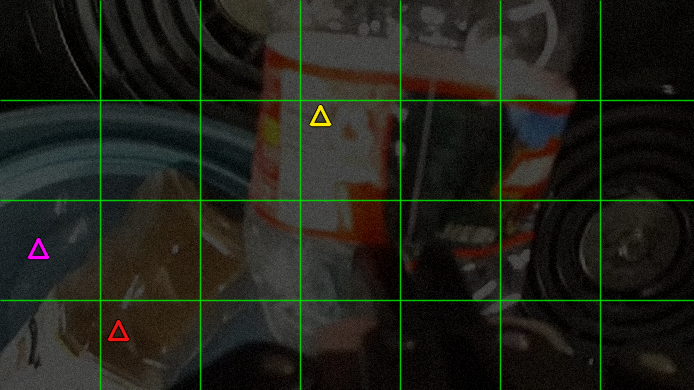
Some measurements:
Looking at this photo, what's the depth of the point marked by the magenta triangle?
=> I'd estimate 406 millimeters.
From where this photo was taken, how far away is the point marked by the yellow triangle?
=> Looks like 177 millimeters.
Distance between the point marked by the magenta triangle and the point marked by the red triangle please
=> Close to 73 millimeters.
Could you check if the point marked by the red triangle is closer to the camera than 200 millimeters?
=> No.
